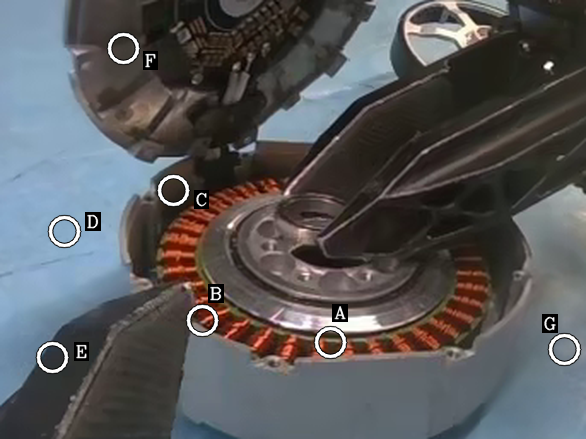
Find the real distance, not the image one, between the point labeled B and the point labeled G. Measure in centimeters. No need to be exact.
approx. 10 centimetres

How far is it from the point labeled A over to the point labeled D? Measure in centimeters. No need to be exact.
approx. 11 centimetres

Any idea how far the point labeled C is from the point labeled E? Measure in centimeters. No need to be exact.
approx. 10 centimetres

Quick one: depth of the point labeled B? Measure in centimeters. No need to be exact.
approx. 13 centimetres

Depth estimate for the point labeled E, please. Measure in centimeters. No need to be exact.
approx. 8 centimetres

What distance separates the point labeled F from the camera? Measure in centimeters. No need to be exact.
approx. 14 centimetres

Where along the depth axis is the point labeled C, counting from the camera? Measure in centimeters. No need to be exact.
approx. 17 centimetres

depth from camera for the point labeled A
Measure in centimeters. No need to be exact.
approx. 13 centimetres

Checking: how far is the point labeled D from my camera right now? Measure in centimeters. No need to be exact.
approx. 20 centimetres

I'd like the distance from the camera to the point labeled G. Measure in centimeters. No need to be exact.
approx. 17 centimetres

